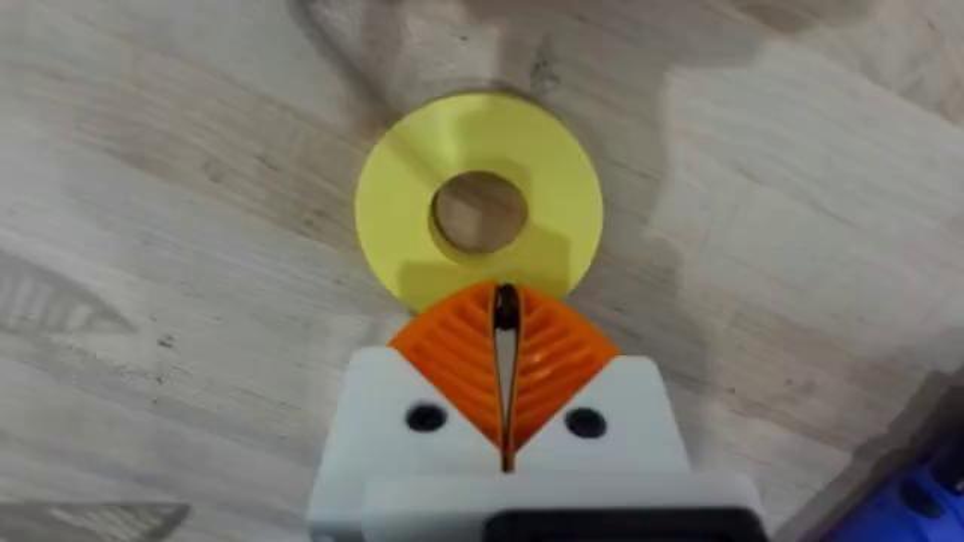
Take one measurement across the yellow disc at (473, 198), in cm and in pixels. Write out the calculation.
Real span ~ 8.6 cm
Edges: (356, 210), (599, 186)
Span in pixels = sqrt((599 - 356)**2 + (210 - 186)**2) = 244 px
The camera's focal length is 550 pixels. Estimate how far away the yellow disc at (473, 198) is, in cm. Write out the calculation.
Distance from the camera = focal length * real span / span in pixels = 550 * 8.6 / 244 = 19.4 cm
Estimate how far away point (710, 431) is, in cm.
25.7
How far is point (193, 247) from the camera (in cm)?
21.8
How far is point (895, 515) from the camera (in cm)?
24.0
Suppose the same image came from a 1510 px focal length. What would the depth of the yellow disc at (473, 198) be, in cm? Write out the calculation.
Distance from the camera = focal length * real span / span in pixels = 1510 * 8.6 / 244 = 53.2 cm
